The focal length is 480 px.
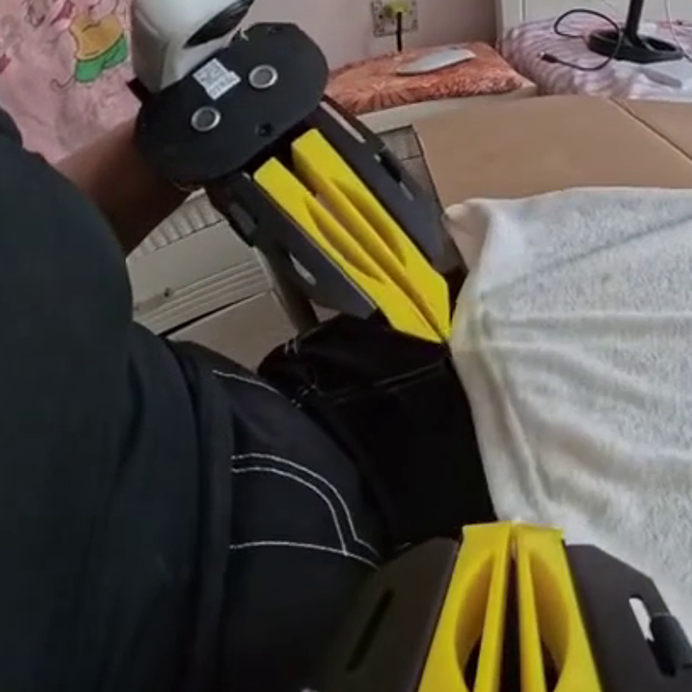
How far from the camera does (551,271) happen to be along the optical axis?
0.316 m

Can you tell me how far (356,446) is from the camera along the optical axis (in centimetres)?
32.5

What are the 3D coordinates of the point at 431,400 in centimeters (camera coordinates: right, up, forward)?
(5.9, -3.7, 33.4)

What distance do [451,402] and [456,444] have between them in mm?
34

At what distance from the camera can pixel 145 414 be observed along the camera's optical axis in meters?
0.232

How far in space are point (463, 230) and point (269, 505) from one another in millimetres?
251

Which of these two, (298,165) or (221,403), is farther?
(221,403)

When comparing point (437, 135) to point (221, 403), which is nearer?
point (221, 403)

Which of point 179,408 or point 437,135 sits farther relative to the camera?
point 437,135

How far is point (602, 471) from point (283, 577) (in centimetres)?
16.8

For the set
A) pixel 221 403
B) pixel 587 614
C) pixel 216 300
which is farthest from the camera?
pixel 216 300

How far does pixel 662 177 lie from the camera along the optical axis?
39.5 centimetres

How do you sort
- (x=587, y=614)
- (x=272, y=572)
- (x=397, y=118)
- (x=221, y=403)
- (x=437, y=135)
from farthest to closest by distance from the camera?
(x=397, y=118) > (x=437, y=135) > (x=221, y=403) > (x=272, y=572) > (x=587, y=614)

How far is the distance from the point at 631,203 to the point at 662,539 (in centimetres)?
29.2

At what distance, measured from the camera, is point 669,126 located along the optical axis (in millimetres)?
494

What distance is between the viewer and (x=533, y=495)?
0.210 metres

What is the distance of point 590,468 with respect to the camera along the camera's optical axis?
0.678ft

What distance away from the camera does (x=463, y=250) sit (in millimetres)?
359

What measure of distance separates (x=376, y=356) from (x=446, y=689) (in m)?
0.314

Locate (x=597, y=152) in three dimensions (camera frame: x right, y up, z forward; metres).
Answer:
(0.234, 0.218, 0.454)

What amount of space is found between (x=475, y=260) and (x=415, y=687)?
1.041 ft

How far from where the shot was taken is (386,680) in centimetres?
6.3

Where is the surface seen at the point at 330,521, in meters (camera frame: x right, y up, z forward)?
(-0.011, -0.093, 0.254)
